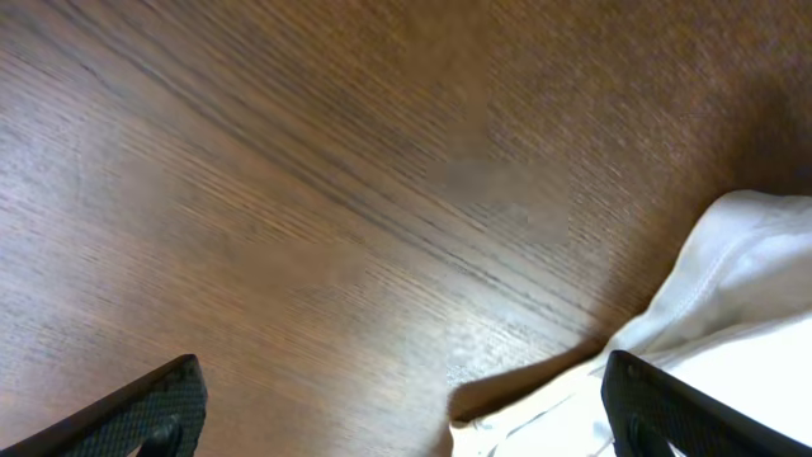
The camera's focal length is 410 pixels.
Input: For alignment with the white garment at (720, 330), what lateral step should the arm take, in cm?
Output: right by 13.8 centimetres
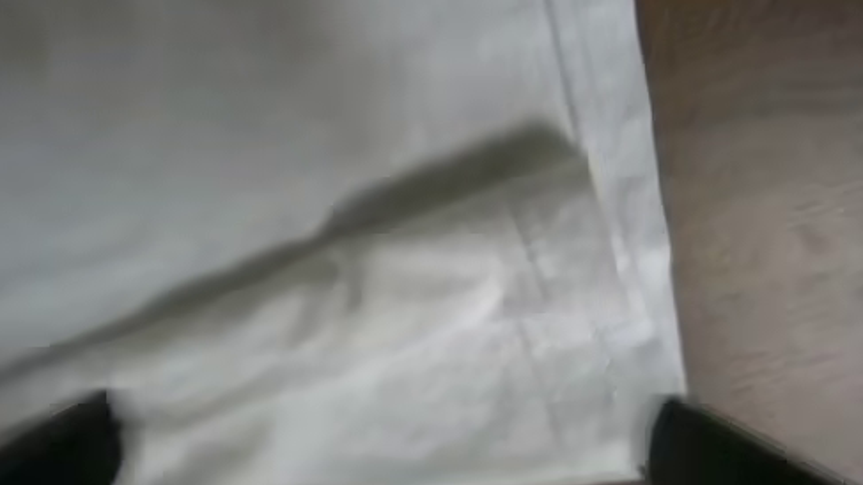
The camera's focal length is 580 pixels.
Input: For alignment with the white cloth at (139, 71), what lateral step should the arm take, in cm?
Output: left by 7.2 centimetres
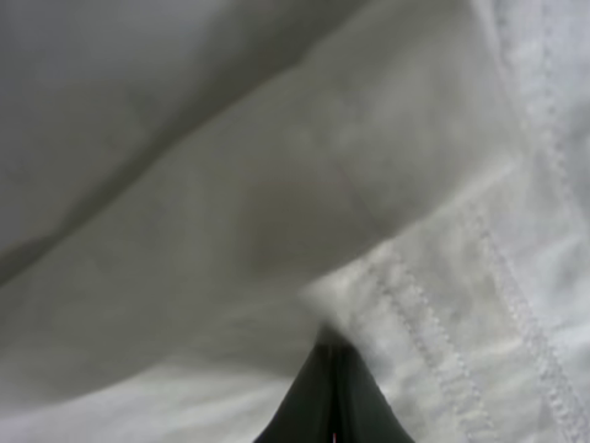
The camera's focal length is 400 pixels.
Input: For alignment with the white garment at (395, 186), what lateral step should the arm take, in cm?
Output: right by 1.2 centimetres
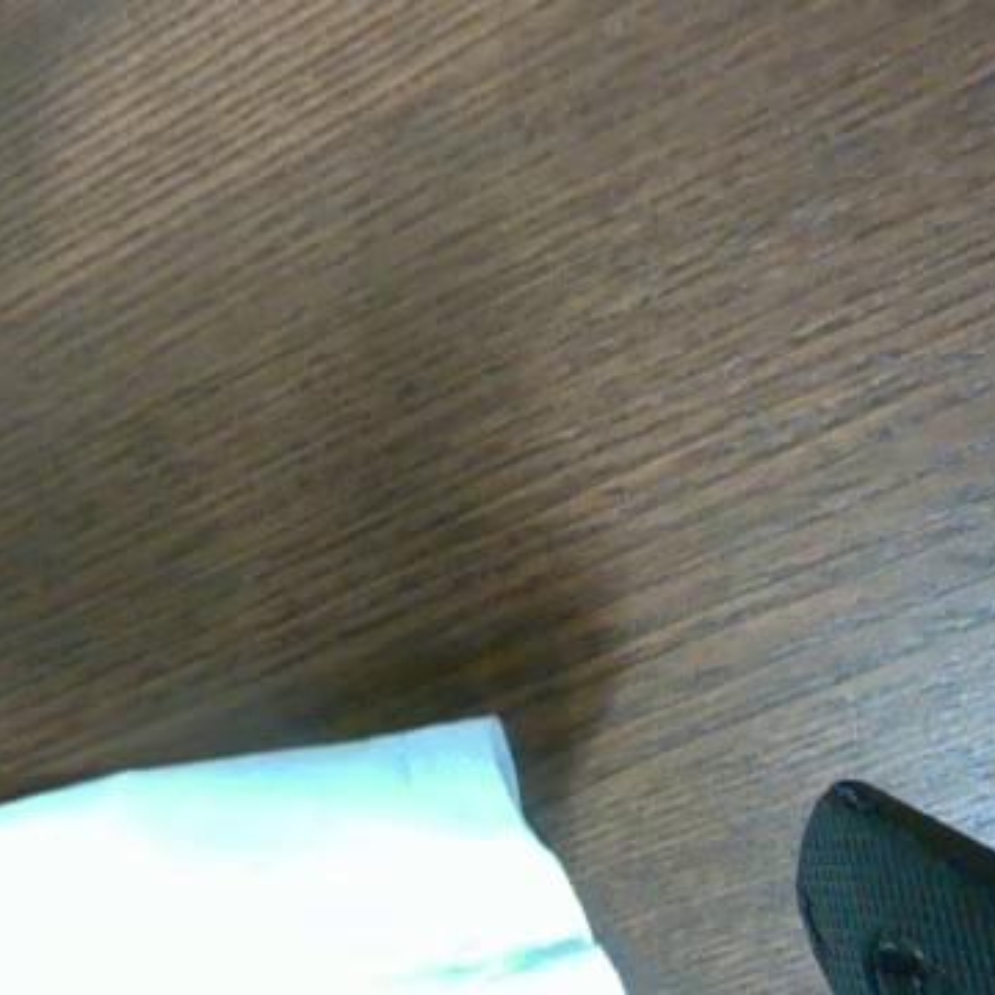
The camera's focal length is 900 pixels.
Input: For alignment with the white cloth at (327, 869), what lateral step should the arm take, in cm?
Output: left by 0.9 centimetres
